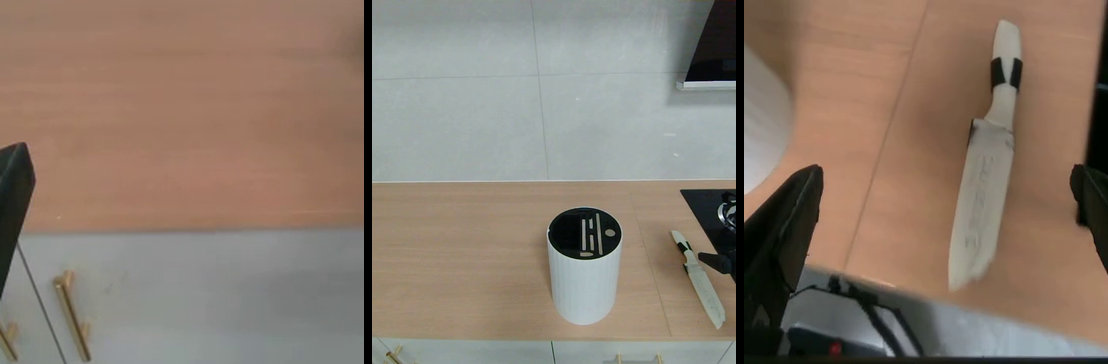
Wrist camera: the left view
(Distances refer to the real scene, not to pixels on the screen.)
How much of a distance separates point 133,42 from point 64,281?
11.56 inches

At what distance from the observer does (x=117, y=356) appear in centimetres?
62.8

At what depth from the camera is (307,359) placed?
0.64 metres

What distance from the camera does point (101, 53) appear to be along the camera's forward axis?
0.59 meters

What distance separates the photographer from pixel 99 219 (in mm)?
411

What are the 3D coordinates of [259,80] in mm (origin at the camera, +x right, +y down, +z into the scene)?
(82, -108, 550)

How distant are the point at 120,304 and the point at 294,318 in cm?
18.7

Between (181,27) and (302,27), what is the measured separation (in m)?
0.15

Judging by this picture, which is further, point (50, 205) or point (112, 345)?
point (112, 345)

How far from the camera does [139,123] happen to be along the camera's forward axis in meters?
0.50

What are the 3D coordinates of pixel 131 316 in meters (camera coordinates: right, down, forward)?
(-0.053, 0.142, 0.549)

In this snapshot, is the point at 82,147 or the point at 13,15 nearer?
the point at 82,147

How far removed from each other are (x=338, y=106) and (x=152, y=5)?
0.988 feet

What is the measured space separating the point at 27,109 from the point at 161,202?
7.39 inches

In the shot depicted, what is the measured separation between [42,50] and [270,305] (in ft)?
1.26

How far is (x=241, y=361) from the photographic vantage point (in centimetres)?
64.4

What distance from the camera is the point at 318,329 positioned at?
57.7 cm

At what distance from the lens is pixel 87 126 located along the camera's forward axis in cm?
49.6

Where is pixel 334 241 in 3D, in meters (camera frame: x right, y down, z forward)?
(0.132, 0.052, 0.447)

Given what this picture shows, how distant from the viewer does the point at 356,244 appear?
453 mm

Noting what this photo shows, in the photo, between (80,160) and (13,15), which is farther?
(13,15)
